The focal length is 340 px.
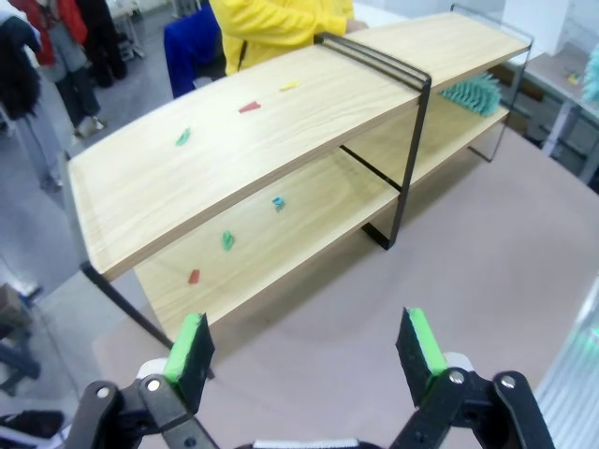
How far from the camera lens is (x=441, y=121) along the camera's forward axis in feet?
2.040

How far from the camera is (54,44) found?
176.7 centimetres

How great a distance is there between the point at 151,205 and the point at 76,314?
5.623ft

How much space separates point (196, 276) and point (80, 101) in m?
2.773

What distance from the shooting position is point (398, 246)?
25.48 inches

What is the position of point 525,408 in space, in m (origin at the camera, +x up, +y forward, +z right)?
(-0.052, 0.073, 0.066)

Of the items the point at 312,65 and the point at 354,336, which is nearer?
the point at 312,65

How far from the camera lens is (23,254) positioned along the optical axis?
178.6 cm

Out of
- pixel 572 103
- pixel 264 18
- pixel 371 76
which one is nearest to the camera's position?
pixel 371 76

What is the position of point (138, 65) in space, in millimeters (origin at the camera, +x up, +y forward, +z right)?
(1930, 3354, -1881)

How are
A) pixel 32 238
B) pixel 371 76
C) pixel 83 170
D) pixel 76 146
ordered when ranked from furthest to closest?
1. pixel 76 146
2. pixel 32 238
3. pixel 371 76
4. pixel 83 170

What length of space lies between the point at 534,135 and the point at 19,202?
4090 millimetres

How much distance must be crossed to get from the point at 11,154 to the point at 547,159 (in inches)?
162.36

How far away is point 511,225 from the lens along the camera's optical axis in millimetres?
655

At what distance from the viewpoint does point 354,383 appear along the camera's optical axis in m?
0.501

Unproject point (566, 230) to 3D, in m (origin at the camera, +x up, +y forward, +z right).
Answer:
(-0.003, 0.636, 0.640)

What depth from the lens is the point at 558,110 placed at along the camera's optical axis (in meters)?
2.245

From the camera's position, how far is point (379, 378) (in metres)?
0.502

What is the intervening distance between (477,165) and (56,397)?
201.5 cm

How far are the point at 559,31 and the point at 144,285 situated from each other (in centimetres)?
228.8

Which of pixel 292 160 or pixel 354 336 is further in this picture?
pixel 354 336

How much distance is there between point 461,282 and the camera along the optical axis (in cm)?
59.1
